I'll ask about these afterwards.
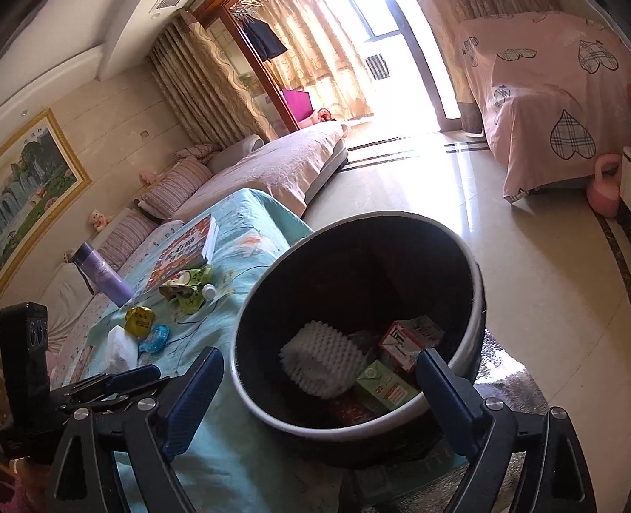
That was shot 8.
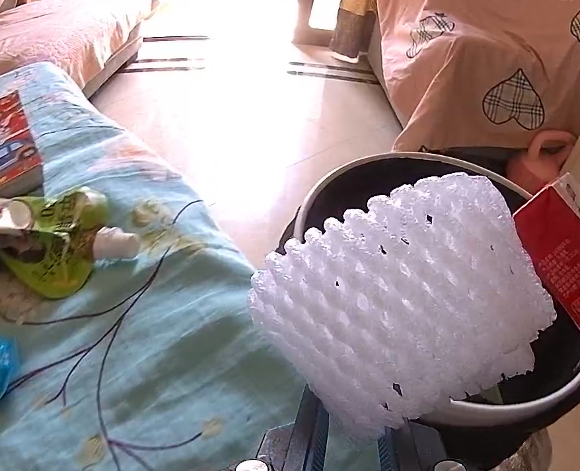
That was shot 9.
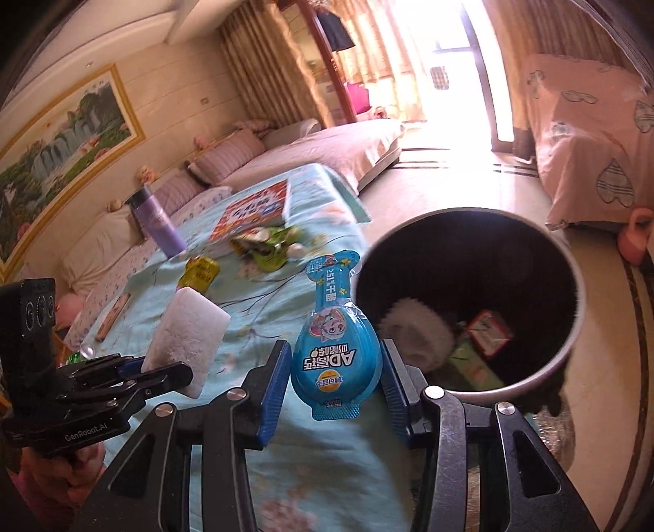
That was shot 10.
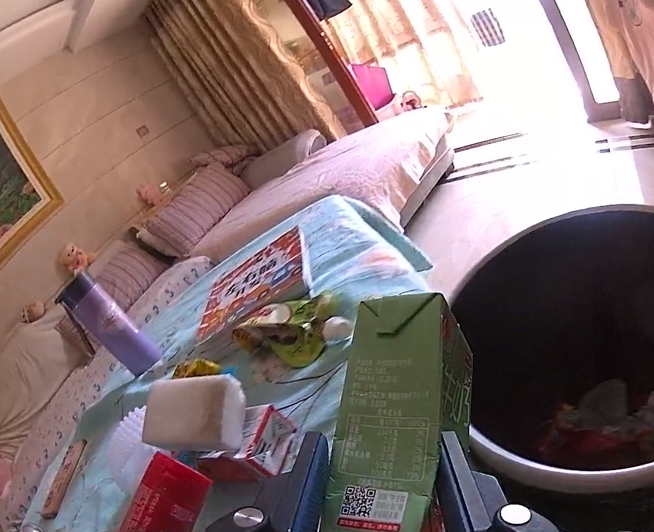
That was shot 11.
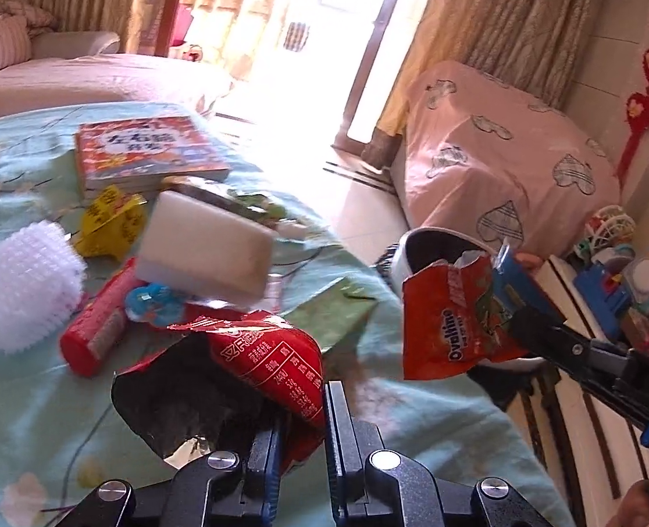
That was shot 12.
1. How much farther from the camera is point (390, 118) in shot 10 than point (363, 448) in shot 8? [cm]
279.7 centimeters
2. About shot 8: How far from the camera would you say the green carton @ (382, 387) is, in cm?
21.4 centimeters
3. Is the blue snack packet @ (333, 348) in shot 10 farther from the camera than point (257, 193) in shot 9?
no
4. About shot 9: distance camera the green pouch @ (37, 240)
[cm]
21.8 centimeters
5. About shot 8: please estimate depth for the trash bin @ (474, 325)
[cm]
11.8 centimeters
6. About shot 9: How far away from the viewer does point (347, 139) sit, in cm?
135.1 centimeters
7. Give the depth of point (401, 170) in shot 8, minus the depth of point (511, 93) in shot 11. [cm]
-133.9 centimeters
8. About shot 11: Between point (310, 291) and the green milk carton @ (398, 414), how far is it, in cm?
32.9 centimeters
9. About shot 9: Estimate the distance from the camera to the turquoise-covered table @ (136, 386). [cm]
17.7 centimeters
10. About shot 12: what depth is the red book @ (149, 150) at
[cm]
35.9 centimeters
